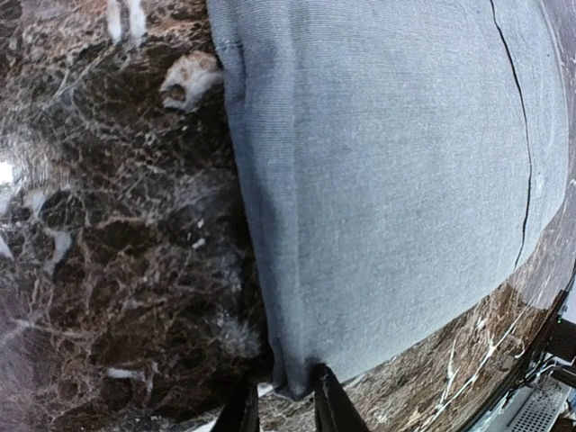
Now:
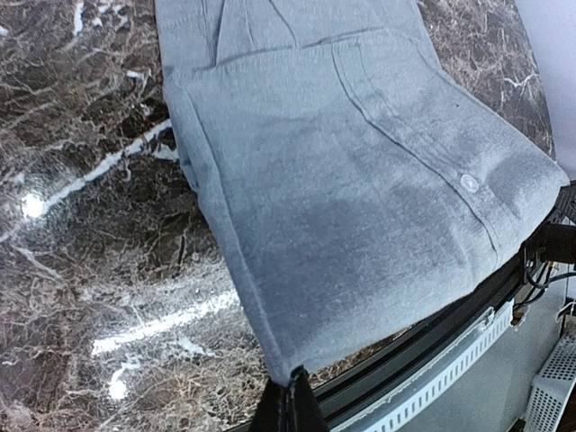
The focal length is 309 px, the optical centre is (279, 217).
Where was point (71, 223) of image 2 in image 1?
out of view
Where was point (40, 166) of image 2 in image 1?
out of view
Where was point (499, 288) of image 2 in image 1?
[500, 393]
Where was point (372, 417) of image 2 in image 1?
out of view
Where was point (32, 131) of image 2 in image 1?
out of view
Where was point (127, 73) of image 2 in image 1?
[108, 372]
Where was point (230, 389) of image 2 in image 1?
out of view
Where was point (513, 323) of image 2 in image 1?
[501, 409]
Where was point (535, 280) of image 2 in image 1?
[530, 369]
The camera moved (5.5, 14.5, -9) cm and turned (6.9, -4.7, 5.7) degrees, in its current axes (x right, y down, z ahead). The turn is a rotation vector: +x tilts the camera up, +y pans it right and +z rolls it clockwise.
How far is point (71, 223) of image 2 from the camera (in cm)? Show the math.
Same point in image 1: out of view, so can't triangulate
Depth: about 15.3 cm
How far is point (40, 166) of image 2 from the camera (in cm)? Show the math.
Same point in image 1: out of view, so can't triangulate
Depth: about 14.2 cm
